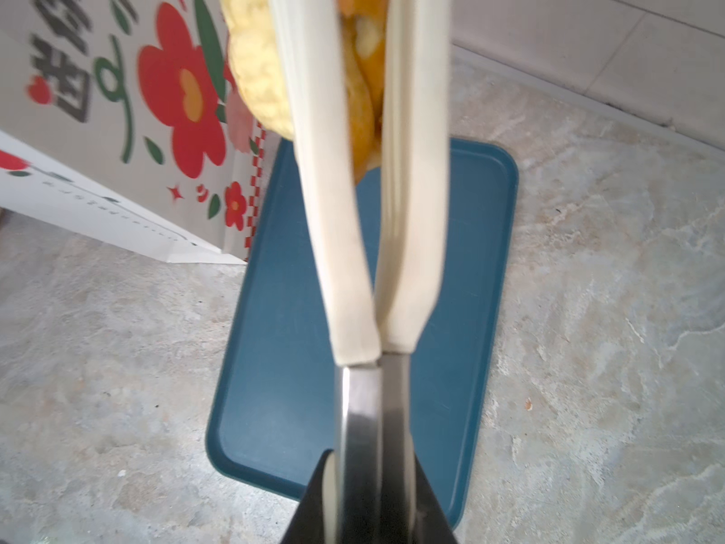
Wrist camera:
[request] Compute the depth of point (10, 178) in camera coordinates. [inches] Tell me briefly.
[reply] 7.0 inches or so.
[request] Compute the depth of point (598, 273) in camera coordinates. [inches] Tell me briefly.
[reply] 12.5 inches or so.
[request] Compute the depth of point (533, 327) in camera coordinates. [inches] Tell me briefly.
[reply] 12.3 inches or so.
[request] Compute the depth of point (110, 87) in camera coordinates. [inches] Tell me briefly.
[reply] 7.1 inches or so.
